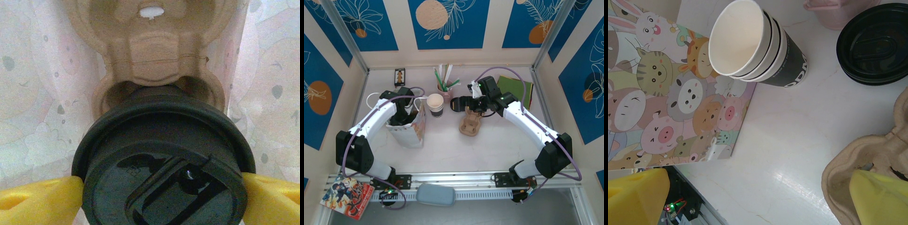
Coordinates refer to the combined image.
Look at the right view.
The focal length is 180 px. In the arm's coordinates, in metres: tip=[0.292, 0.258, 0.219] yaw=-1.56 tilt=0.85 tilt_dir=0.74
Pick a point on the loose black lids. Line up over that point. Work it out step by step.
Loose black lids: pixel (875, 44)
Going straight down, the gripper lands at: (836, 155)
Offset right in the image ≈ 0.045 m
Offset up in the image ≈ 0.133 m
Image right, in the arm's axes = (cos(yaw), sin(yaw)) = (cos(-1.56), sin(-1.56)) = (0.011, -1.000)
Image up, in the arm's axes = (-sin(yaw), cos(yaw)) = (1.000, 0.011)
Move = offset right * image right + offset up * image up = 0.045 * (0.011, -1.000) + 0.133 * (1.000, 0.011) = (0.133, -0.044) m
Goal = tip + move = (0.292, 0.258) + (0.133, -0.044) = (0.425, 0.214) m
Length of the move = sqrt(0.133^2 + (-0.044)^2) = 0.140 m
Lined up before the move (within 0.02 m)? 0.140 >= 0.02, so no
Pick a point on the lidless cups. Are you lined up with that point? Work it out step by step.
Lidless cups: pixel (748, 42)
Going straight down, the gripper lands at: (836, 155)
Offset right in the image ≈ -0.097 m
Offset up in the image ≈ 0.150 m
Image right, in the arm's axes = (cos(yaw), sin(yaw)) = (cos(-1.56), sin(-1.56)) = (0.011, -1.000)
Image up, in the arm's axes = (-sin(yaw), cos(yaw)) = (1.000, 0.011)
Move = offset right * image right + offset up * image up = -0.097 * (0.011, -1.000) + 0.150 * (1.000, 0.011) = (0.149, 0.099) m
Goal = tip + move = (0.292, 0.258) + (0.149, 0.099) = (0.441, 0.357) m
Length of the move = sqrt(0.149^2 + 0.099^2) = 0.179 m
Lined up (within 0.02 m)? 0.179 >= 0.02, so no
